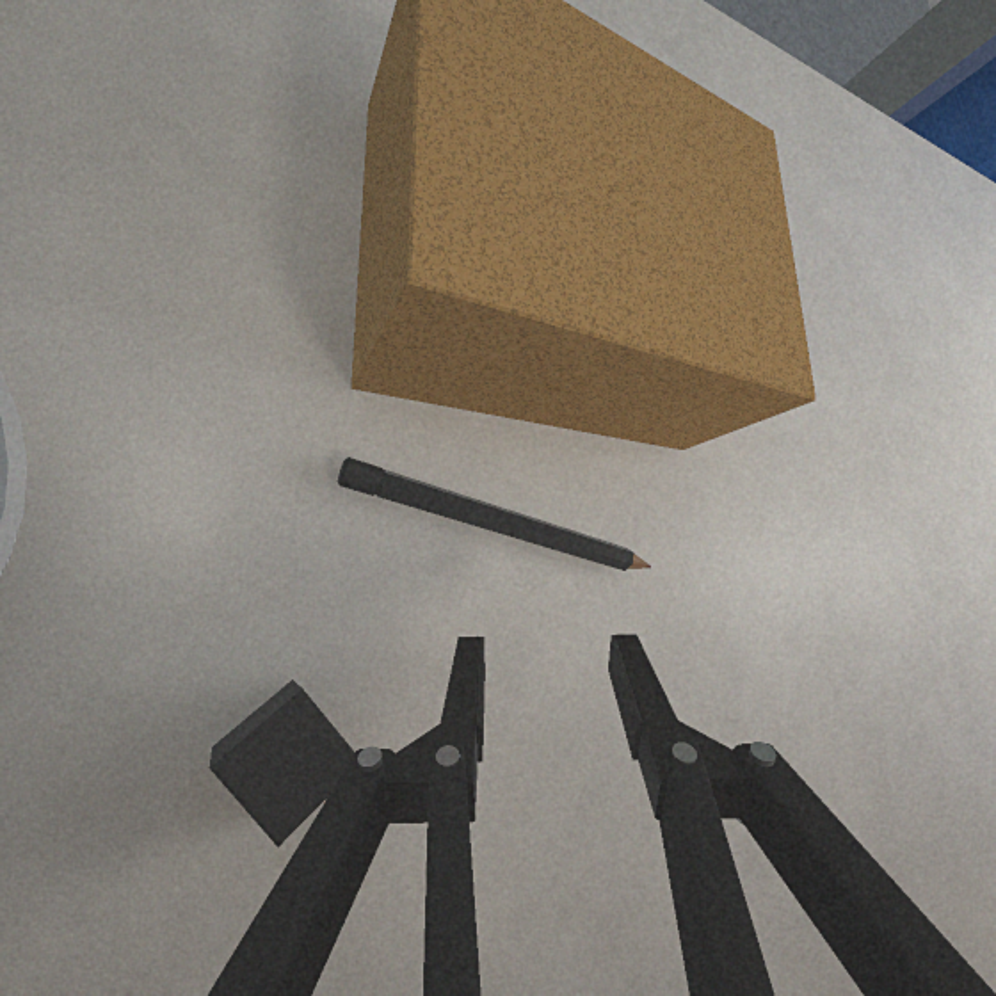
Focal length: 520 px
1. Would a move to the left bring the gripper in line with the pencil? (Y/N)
Y
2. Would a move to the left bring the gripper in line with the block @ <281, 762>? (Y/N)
Y
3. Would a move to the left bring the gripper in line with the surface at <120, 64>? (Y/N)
Y
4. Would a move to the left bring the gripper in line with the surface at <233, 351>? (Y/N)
Y
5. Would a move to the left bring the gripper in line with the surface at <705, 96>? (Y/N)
N
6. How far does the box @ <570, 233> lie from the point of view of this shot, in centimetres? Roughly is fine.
15 cm
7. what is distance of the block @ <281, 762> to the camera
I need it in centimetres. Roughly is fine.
12 cm
